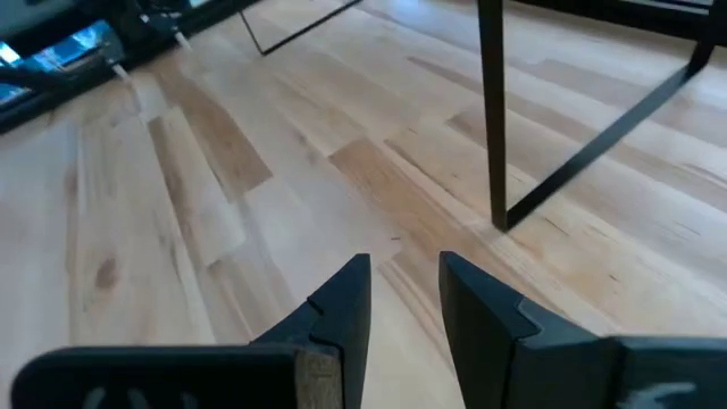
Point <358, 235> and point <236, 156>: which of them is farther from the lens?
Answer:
point <236, 156>
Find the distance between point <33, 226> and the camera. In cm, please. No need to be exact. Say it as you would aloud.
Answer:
thirty-seven centimetres
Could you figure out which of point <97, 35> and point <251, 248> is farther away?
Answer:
point <97, 35>
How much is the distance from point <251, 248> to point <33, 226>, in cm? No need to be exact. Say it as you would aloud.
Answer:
twenty-seven centimetres
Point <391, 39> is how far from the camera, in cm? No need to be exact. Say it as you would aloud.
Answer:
forty-two centimetres
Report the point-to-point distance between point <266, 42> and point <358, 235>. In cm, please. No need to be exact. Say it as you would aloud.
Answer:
thirty-nine centimetres
